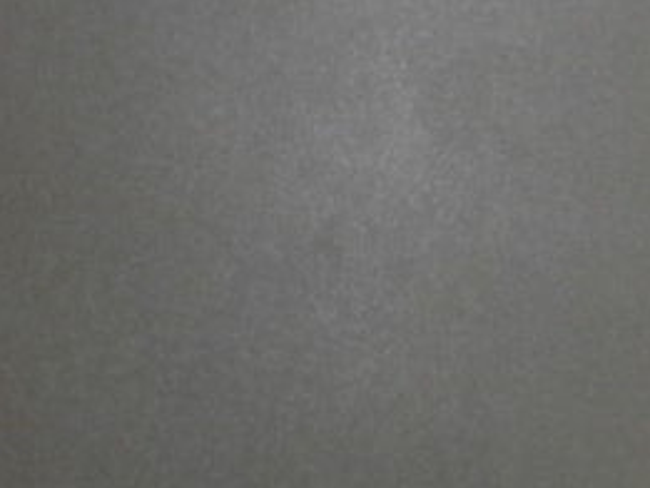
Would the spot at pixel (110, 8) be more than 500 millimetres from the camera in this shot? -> No.
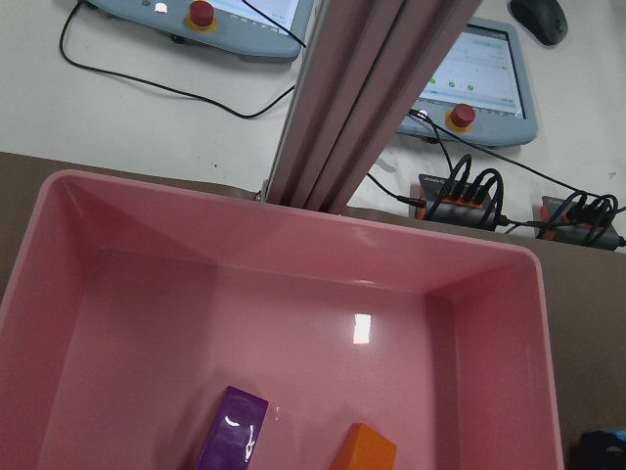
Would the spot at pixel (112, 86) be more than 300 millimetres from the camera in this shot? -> Yes.
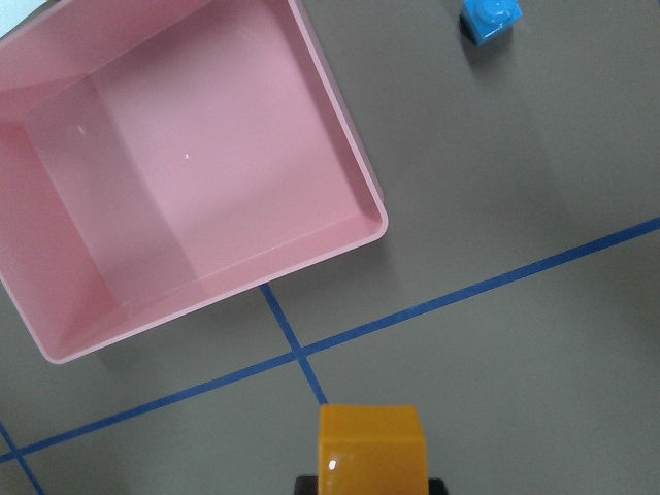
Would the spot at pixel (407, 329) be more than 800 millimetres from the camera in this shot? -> No.
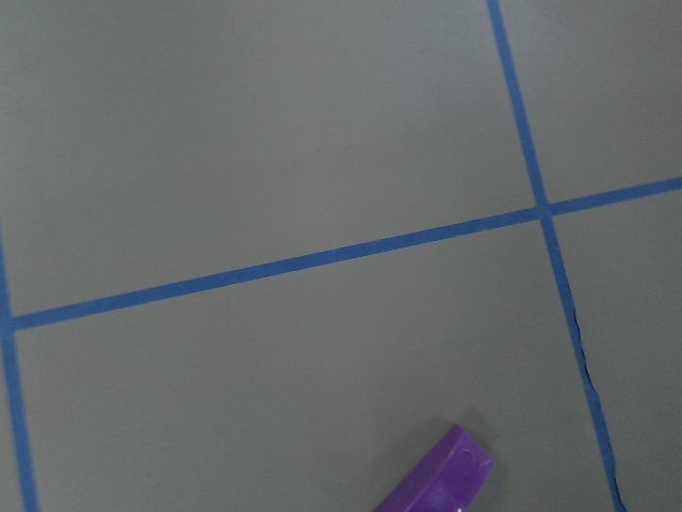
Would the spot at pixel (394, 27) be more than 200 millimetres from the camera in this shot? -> Yes.
